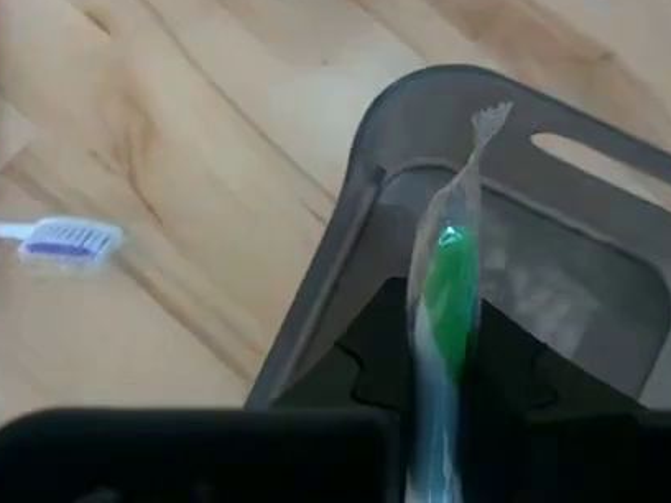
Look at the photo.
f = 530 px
In tool terms, how much left/right and up/down until the tool tip points at the green-handled toothbrush seen at (446, 293)?
right 0.1 centimeters; up 1.2 centimeters
Estimate the distance from the camera to the green-handled toothbrush seen at (446, 293).
Options: 1.5 centimeters | 4.9 centimeters | 8.8 centimeters | 2.8 centimeters
8.8 centimeters
